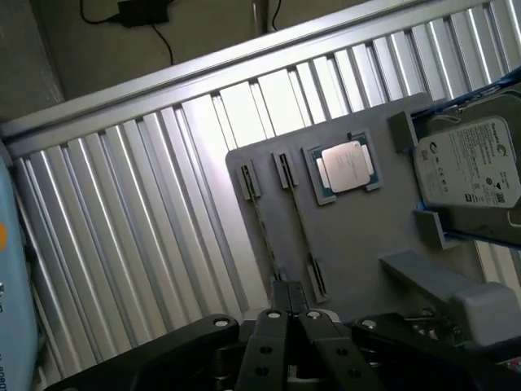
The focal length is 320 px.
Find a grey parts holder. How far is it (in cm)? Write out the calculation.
Location: (359, 227)
Edges: (254, 250), (418, 201)
Apparent size = √((418 - 254)² + (250 - 201)²) = 171 px
Physical size ≈ 16.8 cm
Distance = focal length · physical size / apparent size = 320 · 16.8 / 171 = 31.4 cm
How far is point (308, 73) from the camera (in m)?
0.317
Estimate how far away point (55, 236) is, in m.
0.327
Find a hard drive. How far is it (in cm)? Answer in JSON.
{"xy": [467, 166], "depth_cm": 23.0}
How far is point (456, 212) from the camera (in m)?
0.260
